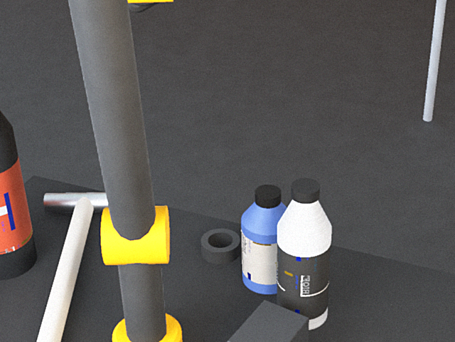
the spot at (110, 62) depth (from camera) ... 0.63 m.
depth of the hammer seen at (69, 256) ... 1.02 m.
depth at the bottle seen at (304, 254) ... 0.88 m.
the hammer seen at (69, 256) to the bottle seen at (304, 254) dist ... 0.31 m.
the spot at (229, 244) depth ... 1.07 m.
